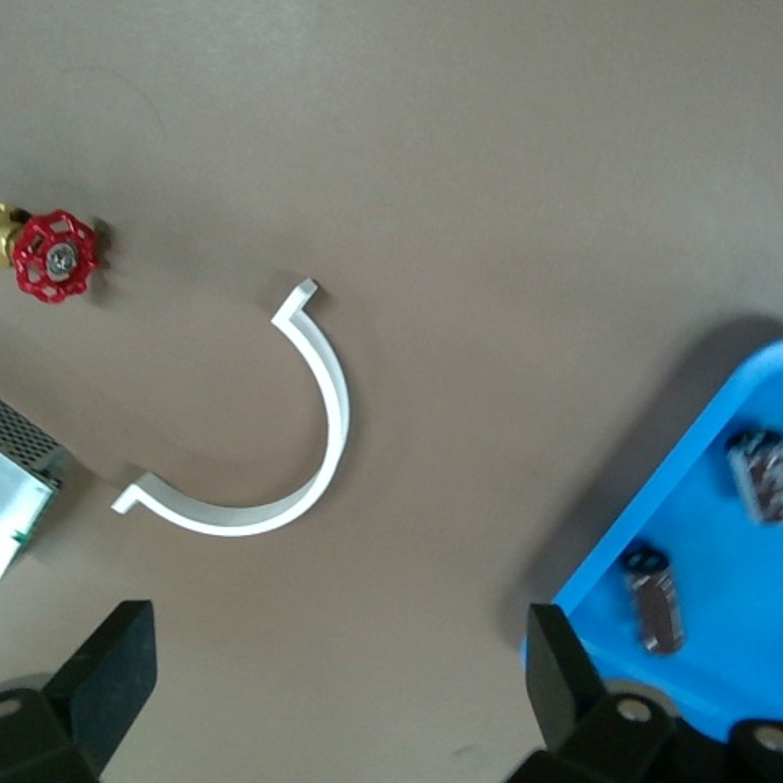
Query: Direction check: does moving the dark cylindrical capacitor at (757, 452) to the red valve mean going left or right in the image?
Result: left
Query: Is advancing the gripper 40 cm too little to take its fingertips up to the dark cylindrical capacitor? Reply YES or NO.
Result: NO
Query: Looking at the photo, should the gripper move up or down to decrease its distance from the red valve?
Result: up
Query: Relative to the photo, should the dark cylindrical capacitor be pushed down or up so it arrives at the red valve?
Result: up
